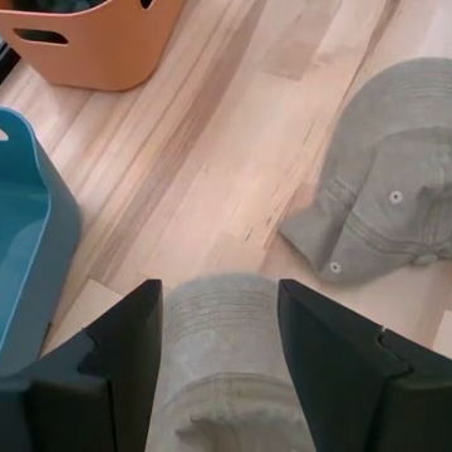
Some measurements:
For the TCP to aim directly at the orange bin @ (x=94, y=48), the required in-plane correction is 10 centimetres left and 9 centimetres up.
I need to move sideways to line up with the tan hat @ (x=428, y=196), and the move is 15 centimetres right.
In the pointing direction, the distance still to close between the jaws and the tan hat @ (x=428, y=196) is 16 centimetres.
